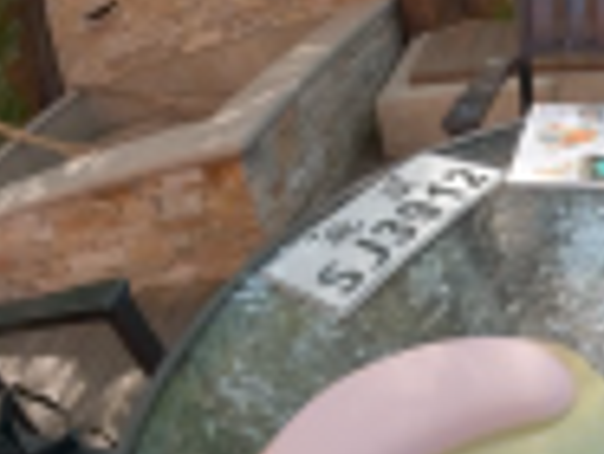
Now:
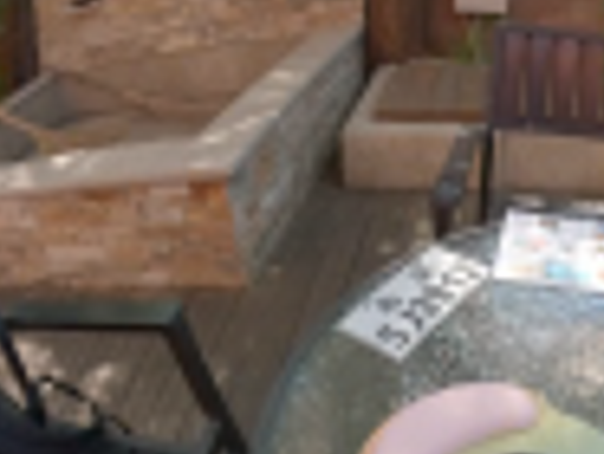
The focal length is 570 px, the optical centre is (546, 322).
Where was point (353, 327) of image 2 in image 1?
[287, 270]
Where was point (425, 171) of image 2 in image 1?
hidden
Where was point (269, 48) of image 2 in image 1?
[296, 31]
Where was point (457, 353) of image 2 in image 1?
[439, 294]
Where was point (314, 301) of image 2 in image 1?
hidden
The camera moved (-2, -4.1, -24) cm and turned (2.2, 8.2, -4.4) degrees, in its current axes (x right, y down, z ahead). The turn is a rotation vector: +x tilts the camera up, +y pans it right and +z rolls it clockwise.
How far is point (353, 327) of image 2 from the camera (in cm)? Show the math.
Same point in image 1: (287, 270)
Lens distortion: too large to triangulate
Depth: about 56.3 cm
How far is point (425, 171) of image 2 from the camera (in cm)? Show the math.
Same point in image 1: hidden, so can't triangulate
Depth: about 222.6 cm
